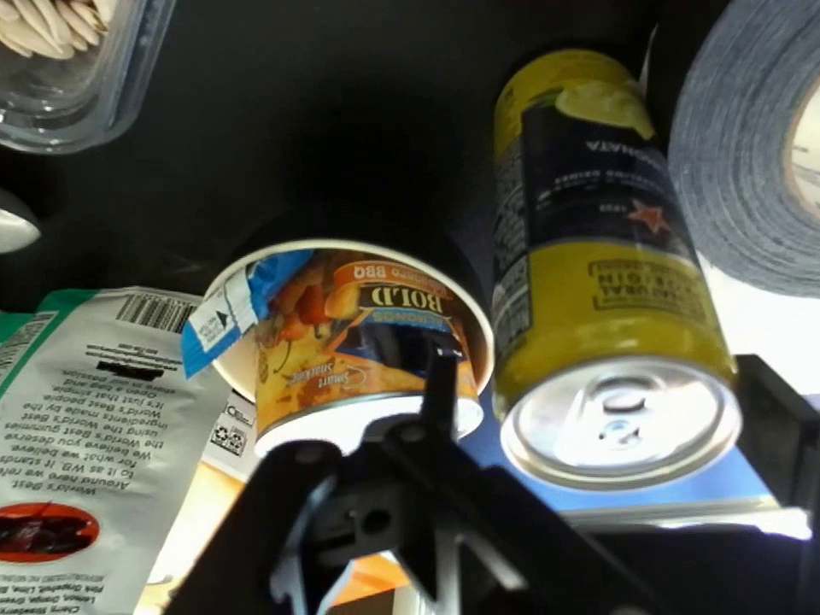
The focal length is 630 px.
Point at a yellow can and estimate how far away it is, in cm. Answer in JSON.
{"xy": [604, 317], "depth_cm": 13.6}
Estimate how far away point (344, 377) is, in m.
0.21
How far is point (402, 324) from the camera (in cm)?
22.1
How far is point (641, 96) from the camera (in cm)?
21.0
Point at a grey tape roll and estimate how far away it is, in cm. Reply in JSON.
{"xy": [802, 253], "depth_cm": 23.0}
